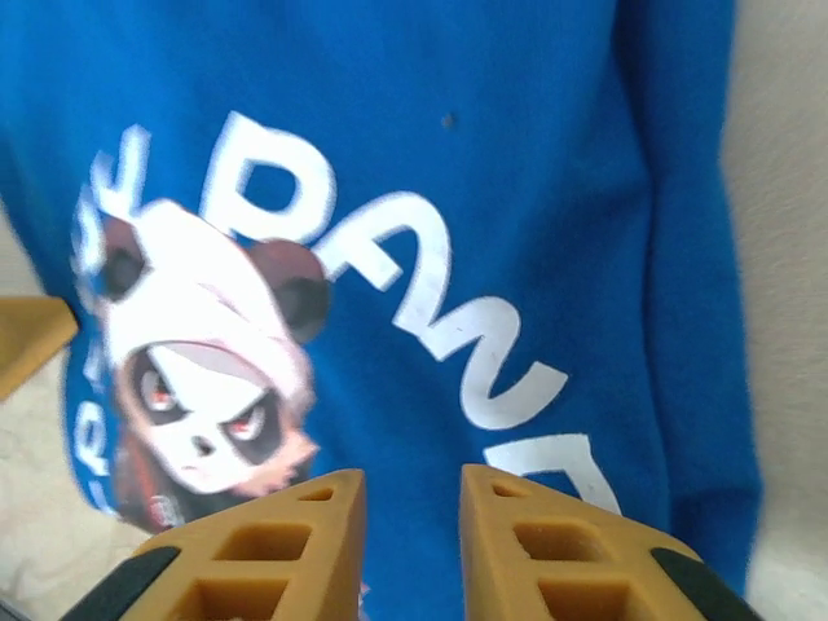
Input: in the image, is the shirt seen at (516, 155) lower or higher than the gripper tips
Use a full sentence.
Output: In the image, the shirt seen at (516, 155) appears higher than the gripper tips.
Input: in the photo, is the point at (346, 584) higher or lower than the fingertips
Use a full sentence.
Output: The point at (346, 584) is lower in the photo.
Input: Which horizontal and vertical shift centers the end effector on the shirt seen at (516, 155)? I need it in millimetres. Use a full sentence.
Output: Getting the TCP in line with the shirt takes 19 mm right and 54 mm up.
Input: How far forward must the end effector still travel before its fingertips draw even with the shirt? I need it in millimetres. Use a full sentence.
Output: The forward offset of the shirt from the gripper's fingertips along the gripper's axis is 33 mm.
